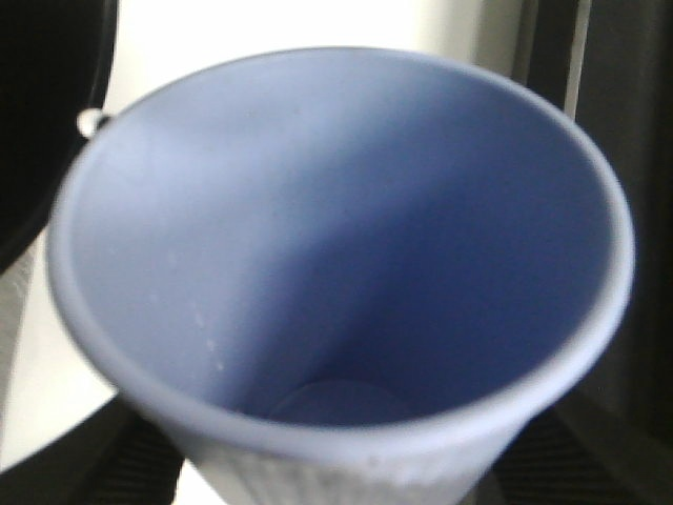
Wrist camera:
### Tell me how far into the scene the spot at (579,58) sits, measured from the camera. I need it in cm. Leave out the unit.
28.7

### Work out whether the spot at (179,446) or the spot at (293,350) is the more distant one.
spot at (293,350)

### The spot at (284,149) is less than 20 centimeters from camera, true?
Yes

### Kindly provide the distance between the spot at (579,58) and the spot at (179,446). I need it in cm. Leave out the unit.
29.4

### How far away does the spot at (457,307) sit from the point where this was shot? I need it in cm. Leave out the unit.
12.2

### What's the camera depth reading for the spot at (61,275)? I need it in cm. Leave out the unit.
7.0

